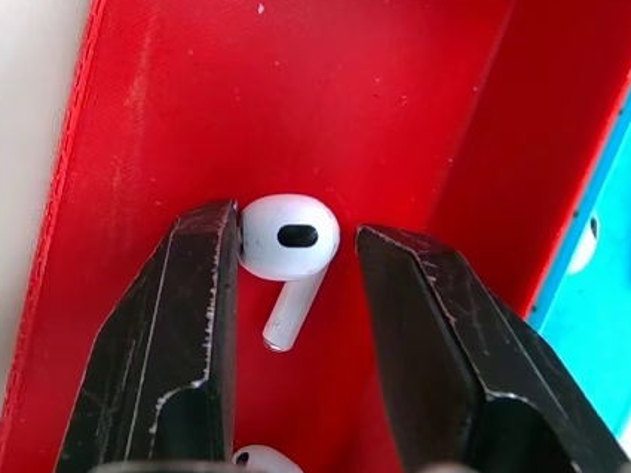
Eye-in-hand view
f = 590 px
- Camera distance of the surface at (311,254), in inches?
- Looks like 4.0 inches.
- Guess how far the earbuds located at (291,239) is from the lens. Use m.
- Approximately 0.100 metres.
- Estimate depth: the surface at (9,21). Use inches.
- Roughly 3.2 inches.
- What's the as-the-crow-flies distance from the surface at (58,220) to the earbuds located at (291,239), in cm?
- It's about 3.9 centimetres.
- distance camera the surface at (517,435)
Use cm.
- Maybe 6.5 centimetres.
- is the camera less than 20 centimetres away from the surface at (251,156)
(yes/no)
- Yes.
